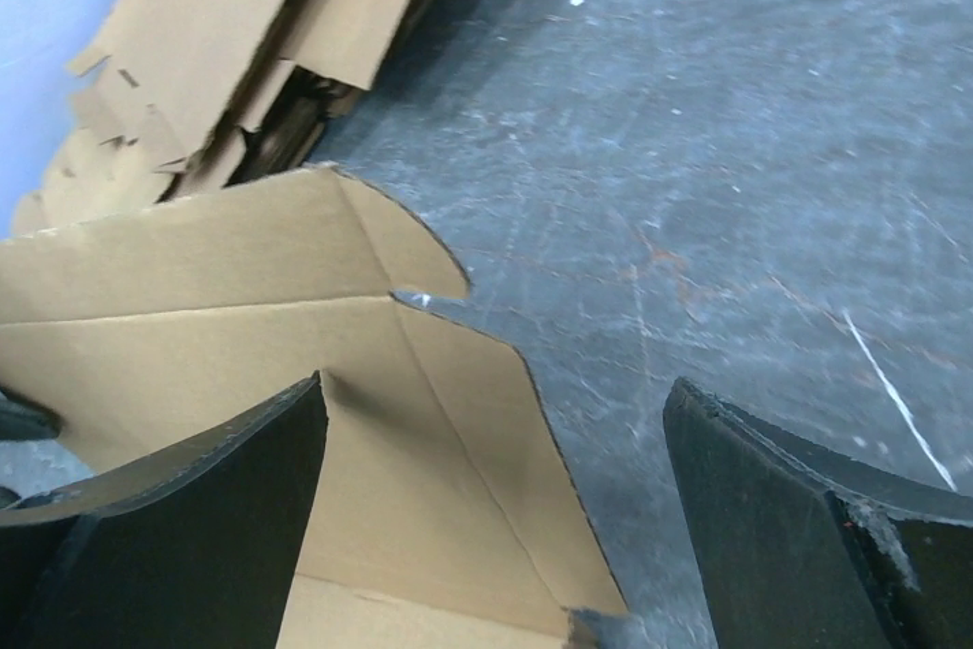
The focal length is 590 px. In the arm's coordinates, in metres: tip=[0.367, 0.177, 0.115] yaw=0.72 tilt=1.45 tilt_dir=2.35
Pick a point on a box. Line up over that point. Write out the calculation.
Box: at (167, 308)
Where the gripper would land: (493, 389)
Gap right in the picture ≈ -0.082 m
Gap up in the picture ≈ 0.024 m
Picture right, in the arm's axes = (cos(yaw), sin(yaw)) = (cos(0.72), sin(0.72)) = (0.752, 0.659)
Picture up, in the arm's axes = (-sin(yaw), cos(yaw)) = (-0.659, 0.752)
Move = gap right * picture right + gap up * picture up = -0.082 * (0.752, 0.659) + 0.024 * (-0.659, 0.752) = (-0.077, -0.036) m
New position = tip + move = (0.367, 0.177) + (-0.077, -0.036) = (0.290, 0.141) m
Length of the move = sqrt((-0.077)^2 + (-0.036)^2) = 0.085 m
Already lined up (within 0.02 m)? 0.085 >= 0.02, so no
